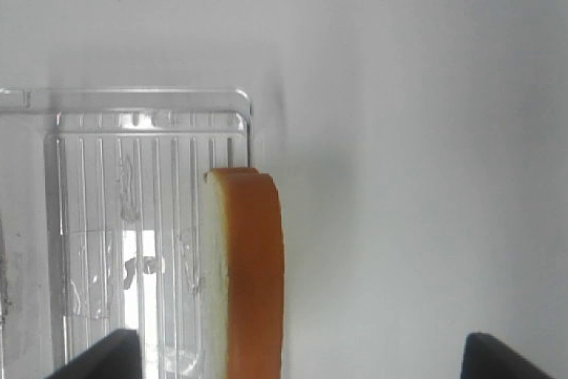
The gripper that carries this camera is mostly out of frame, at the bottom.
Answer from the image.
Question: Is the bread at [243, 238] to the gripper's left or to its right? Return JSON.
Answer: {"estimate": "left"}

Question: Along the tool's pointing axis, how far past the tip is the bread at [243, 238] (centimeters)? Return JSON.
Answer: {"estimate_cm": 6.0}

